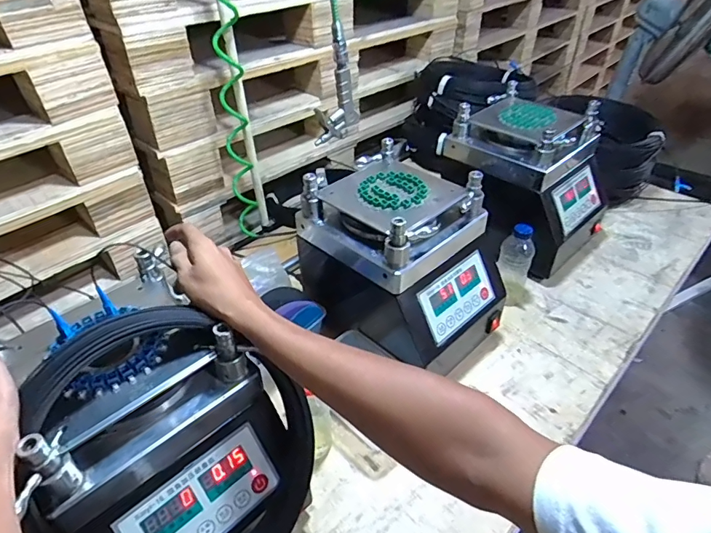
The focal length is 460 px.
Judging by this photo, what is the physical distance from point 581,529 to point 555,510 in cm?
1.5

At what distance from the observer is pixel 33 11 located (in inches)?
28.62

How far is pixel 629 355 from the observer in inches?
32.75

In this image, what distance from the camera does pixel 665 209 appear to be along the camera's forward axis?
1.209 m

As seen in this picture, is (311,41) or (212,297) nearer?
(212,297)

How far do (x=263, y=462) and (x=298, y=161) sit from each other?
0.899 metres

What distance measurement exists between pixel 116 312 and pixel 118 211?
517mm

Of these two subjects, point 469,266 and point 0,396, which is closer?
point 0,396

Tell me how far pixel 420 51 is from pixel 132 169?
1037 mm

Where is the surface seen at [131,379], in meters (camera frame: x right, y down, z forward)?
(-0.214, 0.108, 0.433)

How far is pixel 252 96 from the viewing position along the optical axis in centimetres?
119.5

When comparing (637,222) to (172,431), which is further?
(637,222)

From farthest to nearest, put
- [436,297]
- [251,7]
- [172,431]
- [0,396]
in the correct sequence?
[251,7]
[436,297]
[172,431]
[0,396]

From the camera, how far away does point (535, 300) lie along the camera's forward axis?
0.925 meters

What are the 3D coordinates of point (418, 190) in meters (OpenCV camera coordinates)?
(0.095, -0.116, 0.705)

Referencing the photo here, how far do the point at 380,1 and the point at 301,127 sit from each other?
48.4 centimetres

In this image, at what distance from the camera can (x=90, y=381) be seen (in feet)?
1.388

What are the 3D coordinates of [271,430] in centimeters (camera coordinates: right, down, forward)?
(-9.5, 18.4, 51.1)

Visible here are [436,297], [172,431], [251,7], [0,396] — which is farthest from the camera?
[251,7]

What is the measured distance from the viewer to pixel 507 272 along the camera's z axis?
915 mm

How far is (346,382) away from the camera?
0.383 meters

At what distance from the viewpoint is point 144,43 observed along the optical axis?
85.0 centimetres

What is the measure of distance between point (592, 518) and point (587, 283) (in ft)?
2.633
